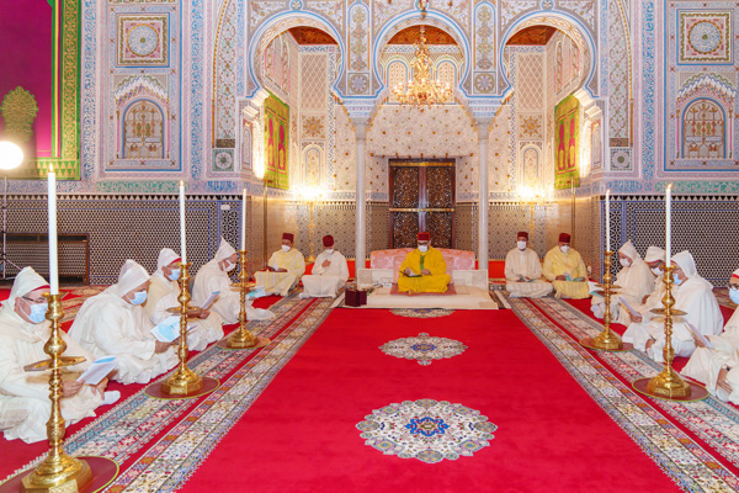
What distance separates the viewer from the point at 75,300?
6695 millimetres

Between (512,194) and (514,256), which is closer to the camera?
(514,256)

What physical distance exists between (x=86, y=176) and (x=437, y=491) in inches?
298

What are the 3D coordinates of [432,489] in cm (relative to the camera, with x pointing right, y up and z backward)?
(25, -96, -216)

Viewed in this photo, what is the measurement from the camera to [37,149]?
8016mm

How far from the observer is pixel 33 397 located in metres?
2.61

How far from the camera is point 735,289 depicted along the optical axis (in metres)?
3.29

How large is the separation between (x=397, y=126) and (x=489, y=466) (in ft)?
33.4

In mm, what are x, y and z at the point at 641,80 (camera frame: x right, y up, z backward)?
(3837, 2341, -7738)

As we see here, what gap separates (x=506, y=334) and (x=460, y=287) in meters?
2.36

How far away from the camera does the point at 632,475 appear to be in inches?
89.4

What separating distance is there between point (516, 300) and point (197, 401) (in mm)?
4697

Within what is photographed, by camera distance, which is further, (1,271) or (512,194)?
(512,194)

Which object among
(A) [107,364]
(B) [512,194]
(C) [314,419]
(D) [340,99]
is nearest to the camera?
(A) [107,364]

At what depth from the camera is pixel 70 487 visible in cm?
207

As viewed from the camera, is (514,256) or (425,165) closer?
(514,256)

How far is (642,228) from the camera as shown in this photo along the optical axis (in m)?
7.88

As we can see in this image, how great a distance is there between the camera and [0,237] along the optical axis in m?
8.11

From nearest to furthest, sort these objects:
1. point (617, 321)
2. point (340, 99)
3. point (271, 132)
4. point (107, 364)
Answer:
point (107, 364), point (617, 321), point (340, 99), point (271, 132)

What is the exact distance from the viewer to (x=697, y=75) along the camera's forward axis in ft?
25.5

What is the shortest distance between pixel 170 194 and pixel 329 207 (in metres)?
4.43

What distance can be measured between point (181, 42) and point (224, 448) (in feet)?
22.6

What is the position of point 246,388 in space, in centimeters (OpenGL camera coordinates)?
(-76, -88, -339)
